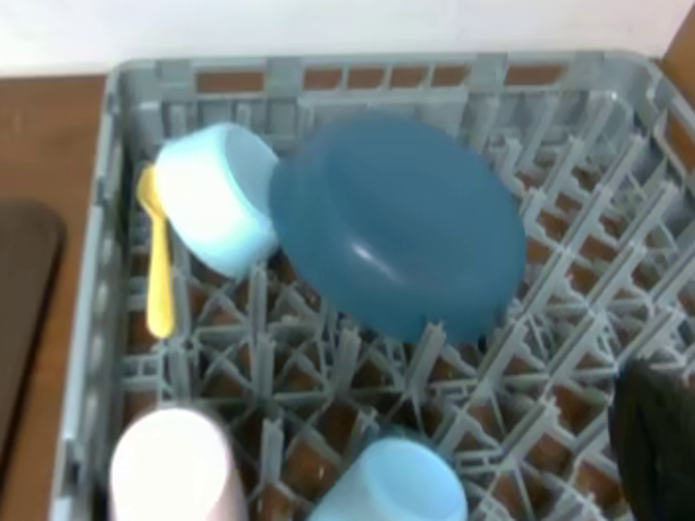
(1) Advance the TCP 10 cm along its approach direction: would it remain short of the pink cup?
Solution: Yes
(2) If you want to line up with the pink cup, is it a left or a right move?
Solution: Left, as far as I can tell.
